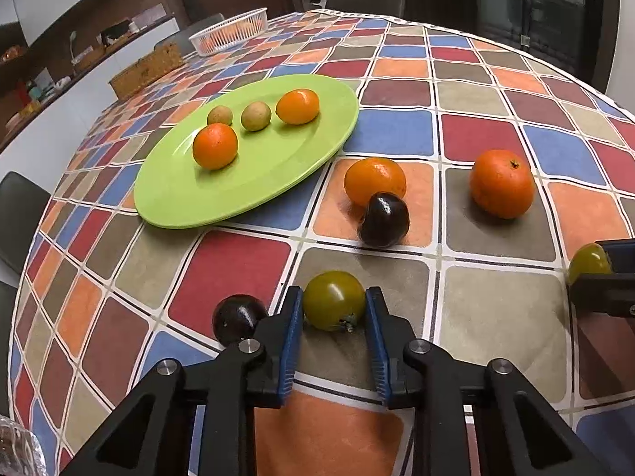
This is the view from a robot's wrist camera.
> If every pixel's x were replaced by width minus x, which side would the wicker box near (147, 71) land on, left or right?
right
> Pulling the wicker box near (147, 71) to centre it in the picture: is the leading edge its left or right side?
right
